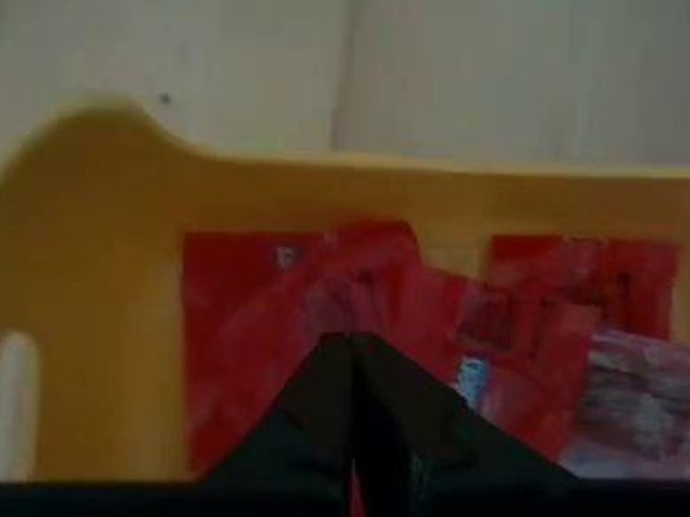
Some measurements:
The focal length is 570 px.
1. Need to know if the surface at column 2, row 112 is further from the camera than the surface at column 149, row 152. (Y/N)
Y
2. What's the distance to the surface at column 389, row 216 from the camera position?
16.8 centimeters
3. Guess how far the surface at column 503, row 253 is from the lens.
18.1 centimeters
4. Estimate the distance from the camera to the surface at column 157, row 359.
17.1 centimeters
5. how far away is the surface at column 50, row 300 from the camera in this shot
12.7 centimeters
